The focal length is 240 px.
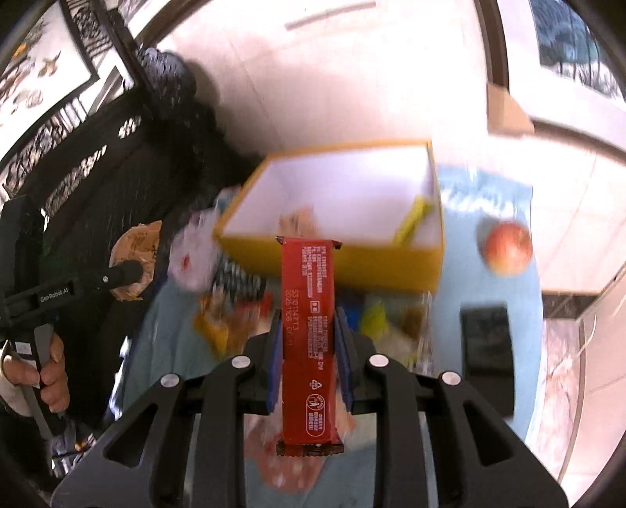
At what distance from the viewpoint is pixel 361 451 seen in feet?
0.684

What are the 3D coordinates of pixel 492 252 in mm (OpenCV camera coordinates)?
(241, -5, 254)

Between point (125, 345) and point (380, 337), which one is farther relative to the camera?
point (125, 345)

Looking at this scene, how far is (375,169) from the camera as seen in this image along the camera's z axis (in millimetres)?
409

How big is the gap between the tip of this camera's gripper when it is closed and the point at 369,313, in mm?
184

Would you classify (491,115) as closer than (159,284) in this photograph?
Yes

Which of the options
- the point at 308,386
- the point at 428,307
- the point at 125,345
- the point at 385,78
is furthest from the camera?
the point at 125,345

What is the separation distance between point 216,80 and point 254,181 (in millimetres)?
289

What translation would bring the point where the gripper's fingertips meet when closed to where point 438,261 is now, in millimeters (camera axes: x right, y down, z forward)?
(130, -31, 95)

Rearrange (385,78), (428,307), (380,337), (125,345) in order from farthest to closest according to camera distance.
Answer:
(125,345) > (385,78) > (428,307) > (380,337)

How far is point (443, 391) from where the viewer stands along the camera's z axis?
55 millimetres

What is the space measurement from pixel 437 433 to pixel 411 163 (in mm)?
407

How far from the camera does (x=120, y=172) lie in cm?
37.1

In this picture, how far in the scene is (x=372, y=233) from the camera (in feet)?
1.302

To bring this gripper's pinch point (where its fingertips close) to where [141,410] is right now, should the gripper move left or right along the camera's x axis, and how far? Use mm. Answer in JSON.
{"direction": "left", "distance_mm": 49}

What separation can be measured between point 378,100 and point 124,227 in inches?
22.52

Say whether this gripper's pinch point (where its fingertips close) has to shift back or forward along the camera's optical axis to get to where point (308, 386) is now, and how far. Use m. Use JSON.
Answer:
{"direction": "back", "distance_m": 0.032}

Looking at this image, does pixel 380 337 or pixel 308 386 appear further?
pixel 380 337

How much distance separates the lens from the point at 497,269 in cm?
25.7

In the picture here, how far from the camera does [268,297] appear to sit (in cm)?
36.7

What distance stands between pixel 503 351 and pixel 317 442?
0.266m

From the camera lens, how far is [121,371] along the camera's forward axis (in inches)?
13.68

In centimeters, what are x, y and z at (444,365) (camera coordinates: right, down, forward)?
(16.3, 13.3, 24.0)

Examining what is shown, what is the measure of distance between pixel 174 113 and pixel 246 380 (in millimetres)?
595

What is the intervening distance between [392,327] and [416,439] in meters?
0.229

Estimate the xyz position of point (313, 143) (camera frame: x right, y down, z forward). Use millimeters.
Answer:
(5, -255, 507)

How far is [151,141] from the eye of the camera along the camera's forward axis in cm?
42.4
